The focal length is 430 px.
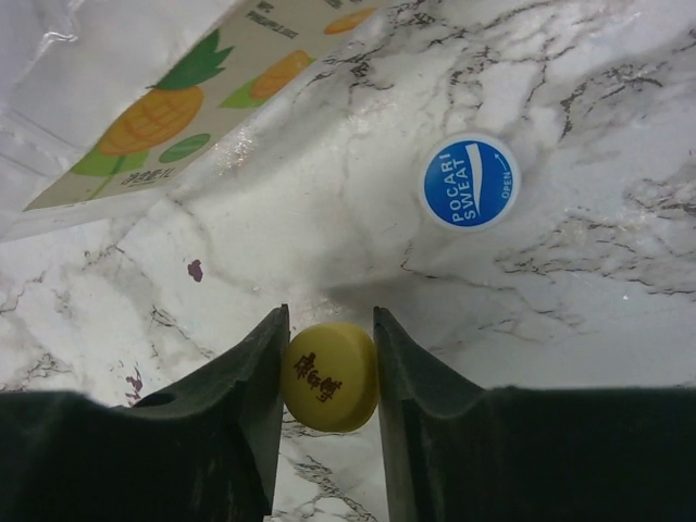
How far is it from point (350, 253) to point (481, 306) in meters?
0.049

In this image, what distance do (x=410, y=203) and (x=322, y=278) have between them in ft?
0.146

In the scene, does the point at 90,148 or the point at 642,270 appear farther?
the point at 642,270

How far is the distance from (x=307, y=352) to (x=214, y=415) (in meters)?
0.050

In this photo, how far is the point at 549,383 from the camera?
146 mm

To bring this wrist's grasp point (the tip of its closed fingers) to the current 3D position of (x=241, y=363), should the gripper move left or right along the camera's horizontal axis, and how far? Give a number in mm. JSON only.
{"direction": "left", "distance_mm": 19}

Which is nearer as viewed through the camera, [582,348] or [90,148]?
[90,148]

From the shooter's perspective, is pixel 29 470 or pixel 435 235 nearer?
pixel 29 470

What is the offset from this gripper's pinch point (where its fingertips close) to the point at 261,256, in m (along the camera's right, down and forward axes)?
(-0.029, -0.023, 0.019)

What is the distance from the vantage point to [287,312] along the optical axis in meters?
0.151

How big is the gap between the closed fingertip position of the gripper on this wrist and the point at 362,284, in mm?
18

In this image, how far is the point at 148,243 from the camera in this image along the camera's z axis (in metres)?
0.184

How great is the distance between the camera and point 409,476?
69 mm

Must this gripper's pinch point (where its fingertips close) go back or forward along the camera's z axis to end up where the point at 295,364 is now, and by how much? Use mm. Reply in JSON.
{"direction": "back", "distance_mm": 29}

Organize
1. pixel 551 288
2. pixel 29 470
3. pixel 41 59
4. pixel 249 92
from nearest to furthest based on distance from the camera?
pixel 29 470, pixel 41 59, pixel 249 92, pixel 551 288

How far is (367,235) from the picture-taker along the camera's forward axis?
0.152 meters

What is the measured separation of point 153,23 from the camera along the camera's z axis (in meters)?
0.076

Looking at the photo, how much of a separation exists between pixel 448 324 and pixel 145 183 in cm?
11.3

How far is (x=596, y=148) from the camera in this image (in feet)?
0.400

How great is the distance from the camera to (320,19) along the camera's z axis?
9.9 cm

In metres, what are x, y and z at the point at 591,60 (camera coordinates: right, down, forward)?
(0.066, -0.056, 0.116)

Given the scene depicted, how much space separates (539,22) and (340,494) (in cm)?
19.5

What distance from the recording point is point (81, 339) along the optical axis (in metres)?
0.217

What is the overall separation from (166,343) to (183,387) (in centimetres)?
12.7

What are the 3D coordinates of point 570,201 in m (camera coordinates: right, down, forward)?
(0.066, -0.019, 0.128)

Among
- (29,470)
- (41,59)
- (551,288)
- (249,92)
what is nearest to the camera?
(29,470)

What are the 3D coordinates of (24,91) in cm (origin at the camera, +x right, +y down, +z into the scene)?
(-6.5, -3.4, 8.4)
